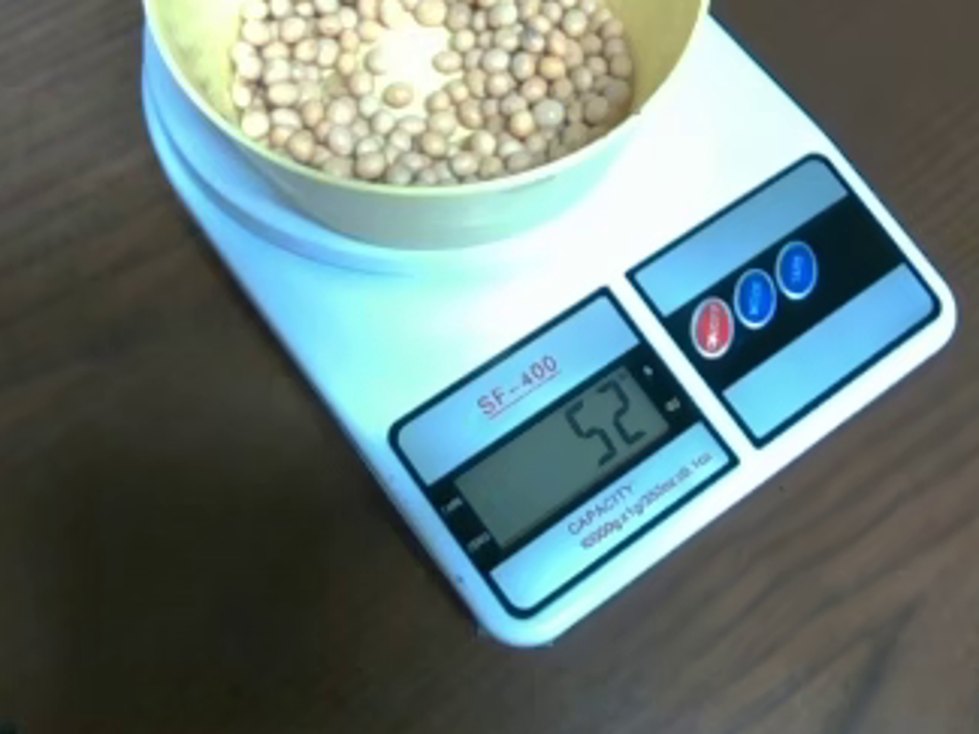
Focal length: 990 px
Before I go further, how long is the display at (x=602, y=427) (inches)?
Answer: 2
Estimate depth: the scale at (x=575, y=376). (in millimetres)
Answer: 242
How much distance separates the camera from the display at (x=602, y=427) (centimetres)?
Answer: 24
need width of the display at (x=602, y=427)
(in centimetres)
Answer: 2
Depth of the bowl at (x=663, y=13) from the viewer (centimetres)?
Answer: 22
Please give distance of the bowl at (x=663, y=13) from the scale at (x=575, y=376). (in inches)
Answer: 3
